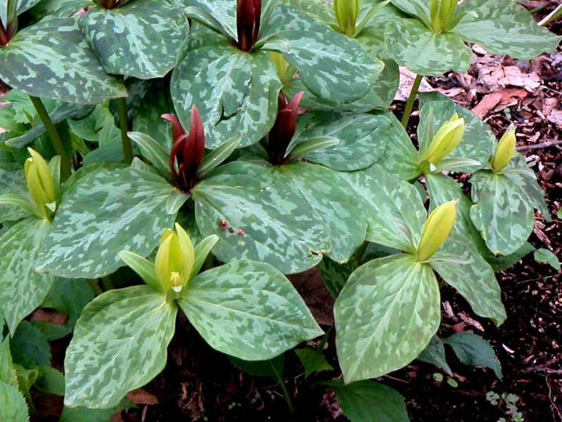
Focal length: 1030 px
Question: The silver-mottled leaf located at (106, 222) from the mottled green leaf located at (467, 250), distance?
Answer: 25 centimeters

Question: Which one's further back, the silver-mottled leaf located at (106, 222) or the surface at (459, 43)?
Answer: the surface at (459, 43)

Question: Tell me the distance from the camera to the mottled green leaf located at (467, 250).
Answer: 71 centimeters

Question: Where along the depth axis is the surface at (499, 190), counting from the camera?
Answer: 77 centimeters

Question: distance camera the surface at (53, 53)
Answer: 69 centimeters

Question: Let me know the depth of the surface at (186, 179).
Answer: 70 centimeters

